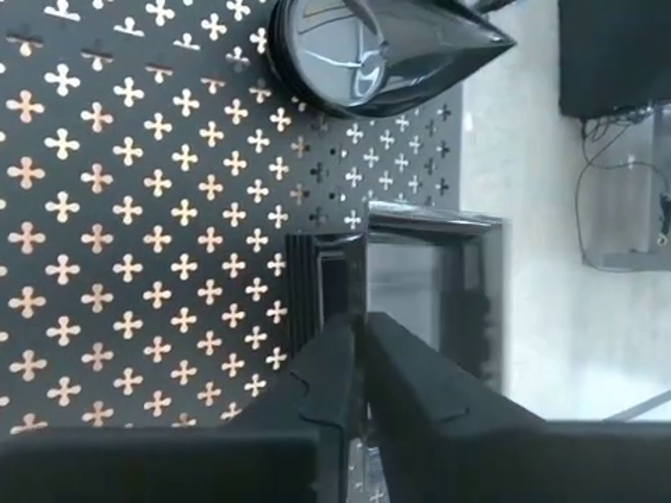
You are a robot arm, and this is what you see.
Say the depth of pixel (41, 394).
Answer:
Maybe 11.1 centimetres.
I want the one farther from the camera, pixel (576, 401) or pixel (189, 419).
Answer:
It's pixel (576, 401).
Find the depth of pixel (195, 370).
Answer:
Somewhere near 13.6 centimetres.
Please determine whether pixel (299, 112) is closer to the camera than pixel (455, 401).
Answer:
nope
What's the z-distance of pixel (225, 137) from the camera?
Answer:
Roughly 13.9 centimetres from the viewpoint.
